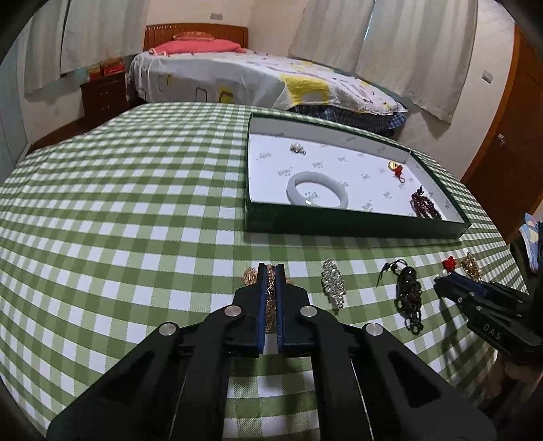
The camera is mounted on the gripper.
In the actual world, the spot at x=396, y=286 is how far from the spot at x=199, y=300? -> approximately 16.6 cm
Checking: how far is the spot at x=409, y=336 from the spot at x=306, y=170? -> approximately 22.1 cm
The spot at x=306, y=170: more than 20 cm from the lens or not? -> yes
